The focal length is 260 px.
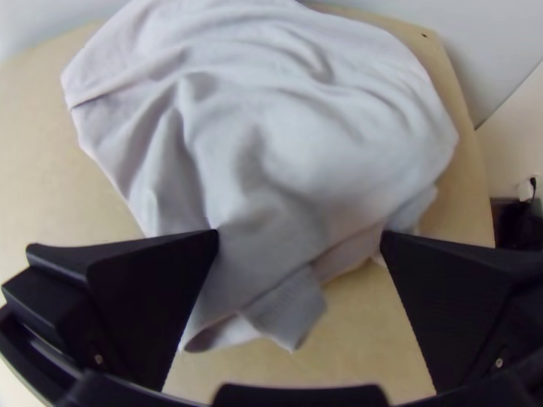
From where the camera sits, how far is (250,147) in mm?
110

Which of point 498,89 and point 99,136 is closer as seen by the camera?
point 99,136

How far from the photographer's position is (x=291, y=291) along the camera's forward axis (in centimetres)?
10.2

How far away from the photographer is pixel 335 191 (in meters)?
0.101

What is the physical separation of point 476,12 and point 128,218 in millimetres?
440

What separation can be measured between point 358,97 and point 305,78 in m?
0.029

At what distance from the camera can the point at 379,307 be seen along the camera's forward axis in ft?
0.429

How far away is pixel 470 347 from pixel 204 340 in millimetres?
108

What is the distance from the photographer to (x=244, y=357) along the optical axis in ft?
0.414

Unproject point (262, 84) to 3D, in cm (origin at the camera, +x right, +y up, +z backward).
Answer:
(-0.6, 6.1, -12.3)

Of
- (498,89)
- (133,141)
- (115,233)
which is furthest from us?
(498,89)

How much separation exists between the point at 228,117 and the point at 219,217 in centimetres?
4.8

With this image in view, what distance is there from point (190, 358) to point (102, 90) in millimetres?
188

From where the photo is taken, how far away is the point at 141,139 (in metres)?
0.125

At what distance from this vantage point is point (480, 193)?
145 mm

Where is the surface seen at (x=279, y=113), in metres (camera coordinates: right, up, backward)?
(0.003, 0.041, -0.113)

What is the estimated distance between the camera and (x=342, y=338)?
127mm

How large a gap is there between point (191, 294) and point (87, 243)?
0.379 ft

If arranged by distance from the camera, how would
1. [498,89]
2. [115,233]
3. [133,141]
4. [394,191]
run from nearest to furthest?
[394,191] → [133,141] → [115,233] → [498,89]

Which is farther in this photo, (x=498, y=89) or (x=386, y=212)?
(x=498, y=89)

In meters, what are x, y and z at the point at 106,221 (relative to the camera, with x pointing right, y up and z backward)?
(-0.112, -0.015, -0.150)

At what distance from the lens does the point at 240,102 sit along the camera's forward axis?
120mm

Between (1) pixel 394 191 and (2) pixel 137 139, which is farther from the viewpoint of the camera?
(2) pixel 137 139
